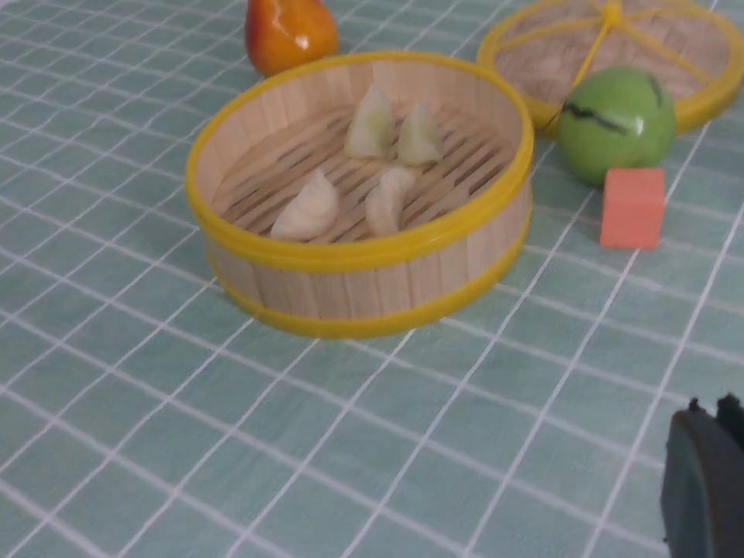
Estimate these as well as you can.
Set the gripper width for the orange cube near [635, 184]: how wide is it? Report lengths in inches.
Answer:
I'd say 1.4in.
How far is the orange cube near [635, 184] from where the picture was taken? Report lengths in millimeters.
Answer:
The depth is 443mm.
